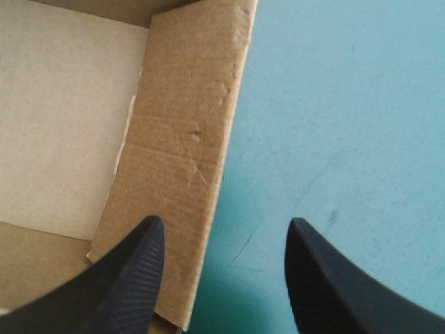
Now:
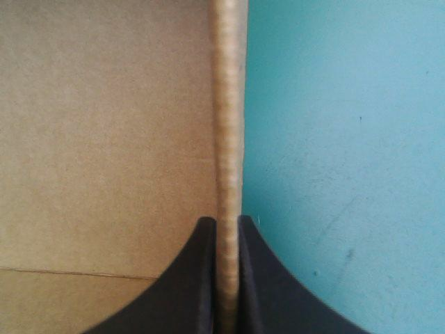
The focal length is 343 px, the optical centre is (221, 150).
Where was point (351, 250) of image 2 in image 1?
[334, 212]
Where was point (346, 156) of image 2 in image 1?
[334, 96]
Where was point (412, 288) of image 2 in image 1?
[397, 251]
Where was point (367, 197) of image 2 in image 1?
[355, 149]
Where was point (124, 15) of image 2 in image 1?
out of view
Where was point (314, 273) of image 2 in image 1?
hidden
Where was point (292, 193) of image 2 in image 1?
[267, 143]
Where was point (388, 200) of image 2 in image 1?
[378, 151]
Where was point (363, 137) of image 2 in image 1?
[355, 73]
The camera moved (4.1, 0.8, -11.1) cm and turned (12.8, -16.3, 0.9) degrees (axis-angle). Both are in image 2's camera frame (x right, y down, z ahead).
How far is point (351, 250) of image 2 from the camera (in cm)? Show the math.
In image 1: (334, 212)
Lens distortion: small
With the camera's turn undone = (334, 212) rotated by (-12.8, 16.3, -0.9) degrees = (474, 311)
Shift in x = 474 - 351 = 123 px
Pixels from centre = 474 - 221 = 253 px
Depth = (focal length * move right - pixels from centre * move ahead) / shift = (343 * 4.1 - 253 * (-11.1)) / 123 = (1406.3 - (-2808.3)) / 123 = 4214.6 / 123 = 34.3 cm
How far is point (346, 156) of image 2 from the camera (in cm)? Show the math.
In image 1: (334, 96)
Lens distortion: small
With the camera's turn undone = (334, 96) rotated by (-12.8, 16.3, -0.9) degrees = (455, 168)
Shift in x = 455 - 346 = 109 px
Pixels from centre = 455 - 221 = 234 px
Depth = (focal length * move right - pixels from centre * move ahead) / shift = (343 * 4.1 - 234 * (-11.1)) / 109 = (1406.3 - (-2597.4)) / 109 = 4003.7 / 109 = 36.7 cm
